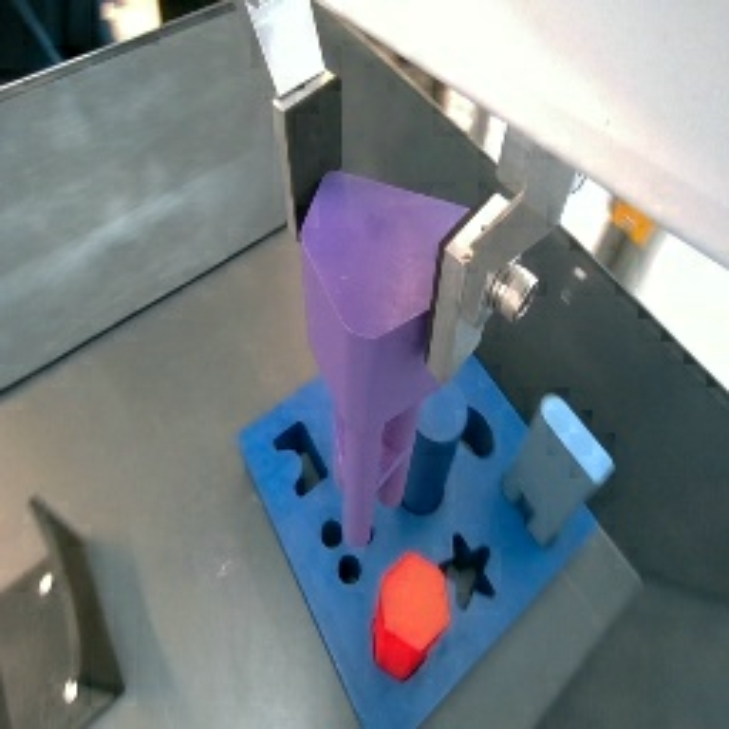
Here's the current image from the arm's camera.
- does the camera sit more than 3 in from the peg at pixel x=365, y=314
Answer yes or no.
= yes
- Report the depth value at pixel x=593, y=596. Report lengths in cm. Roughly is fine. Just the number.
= 40
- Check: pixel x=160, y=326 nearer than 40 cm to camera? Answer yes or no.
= no
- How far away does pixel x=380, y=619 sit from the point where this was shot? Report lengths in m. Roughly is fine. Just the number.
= 0.27
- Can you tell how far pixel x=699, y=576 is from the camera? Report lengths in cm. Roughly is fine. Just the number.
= 36
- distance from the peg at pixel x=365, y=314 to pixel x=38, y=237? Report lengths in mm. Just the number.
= 506
